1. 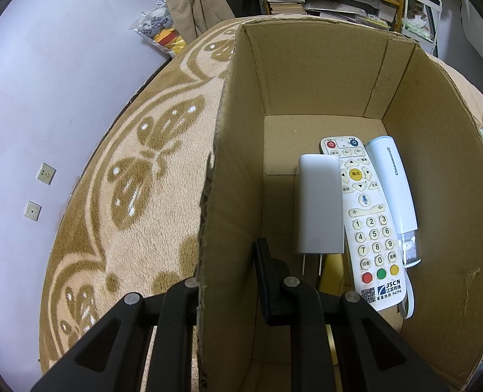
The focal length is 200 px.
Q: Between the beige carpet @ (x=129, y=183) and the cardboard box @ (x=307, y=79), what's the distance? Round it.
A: 9 inches
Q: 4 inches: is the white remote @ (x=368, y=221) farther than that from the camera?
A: yes
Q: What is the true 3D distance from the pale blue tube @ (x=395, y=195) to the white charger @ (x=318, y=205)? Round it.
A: 3 inches
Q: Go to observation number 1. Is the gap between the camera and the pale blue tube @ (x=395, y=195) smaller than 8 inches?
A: yes
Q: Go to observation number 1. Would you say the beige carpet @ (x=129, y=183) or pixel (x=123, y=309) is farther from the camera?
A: the beige carpet @ (x=129, y=183)
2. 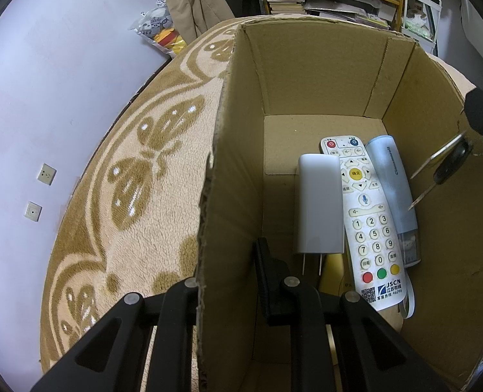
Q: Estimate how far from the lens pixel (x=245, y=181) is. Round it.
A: 4 inches
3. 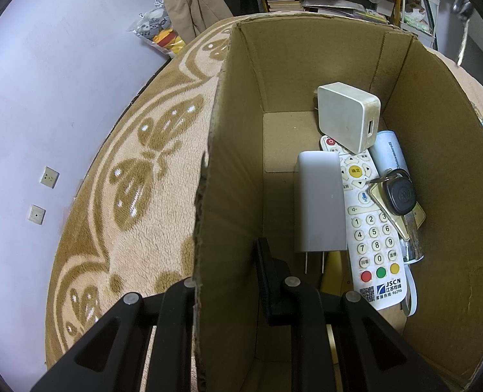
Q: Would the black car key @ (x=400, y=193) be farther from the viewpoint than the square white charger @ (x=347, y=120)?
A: no
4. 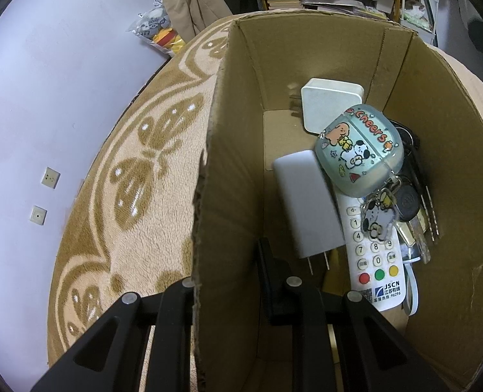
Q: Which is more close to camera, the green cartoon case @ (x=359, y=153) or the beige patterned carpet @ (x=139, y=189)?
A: the green cartoon case
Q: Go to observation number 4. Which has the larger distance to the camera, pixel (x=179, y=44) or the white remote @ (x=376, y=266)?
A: pixel (x=179, y=44)
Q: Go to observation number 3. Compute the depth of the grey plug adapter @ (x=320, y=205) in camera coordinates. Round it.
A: 4 inches
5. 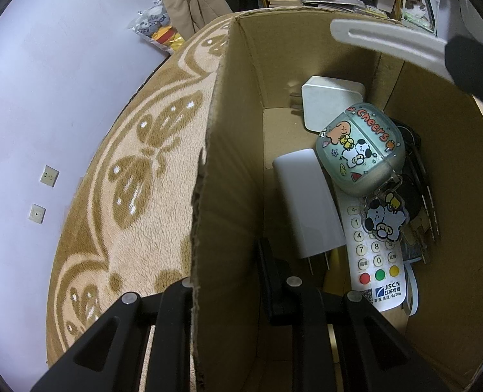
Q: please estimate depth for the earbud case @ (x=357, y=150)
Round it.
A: 4 inches
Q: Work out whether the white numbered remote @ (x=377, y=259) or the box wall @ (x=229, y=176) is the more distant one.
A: the white numbered remote
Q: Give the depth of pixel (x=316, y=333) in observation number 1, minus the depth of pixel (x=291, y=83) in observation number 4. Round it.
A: -4 inches
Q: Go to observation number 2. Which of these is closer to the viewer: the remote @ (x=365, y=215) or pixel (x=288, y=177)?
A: the remote @ (x=365, y=215)
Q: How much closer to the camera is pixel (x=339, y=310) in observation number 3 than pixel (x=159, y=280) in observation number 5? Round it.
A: 4 inches
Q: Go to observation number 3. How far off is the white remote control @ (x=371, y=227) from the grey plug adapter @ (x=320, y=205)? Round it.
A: 2 inches
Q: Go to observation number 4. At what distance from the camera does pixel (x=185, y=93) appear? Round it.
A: 10 inches
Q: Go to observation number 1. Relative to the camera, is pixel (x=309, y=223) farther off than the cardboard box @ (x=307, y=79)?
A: no
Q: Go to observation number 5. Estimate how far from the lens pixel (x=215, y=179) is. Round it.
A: 3 inches
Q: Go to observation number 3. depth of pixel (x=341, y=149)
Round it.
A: 6 inches
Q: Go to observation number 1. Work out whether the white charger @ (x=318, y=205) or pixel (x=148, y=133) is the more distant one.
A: pixel (x=148, y=133)
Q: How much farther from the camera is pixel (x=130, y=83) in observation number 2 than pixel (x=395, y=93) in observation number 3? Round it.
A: 28 inches
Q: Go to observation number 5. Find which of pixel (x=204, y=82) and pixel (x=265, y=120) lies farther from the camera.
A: pixel (x=204, y=82)
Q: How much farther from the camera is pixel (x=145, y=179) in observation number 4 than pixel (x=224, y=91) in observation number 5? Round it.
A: 6 inches
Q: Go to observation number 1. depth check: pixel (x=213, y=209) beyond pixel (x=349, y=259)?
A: no
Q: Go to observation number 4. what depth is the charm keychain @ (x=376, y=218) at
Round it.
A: 4 inches
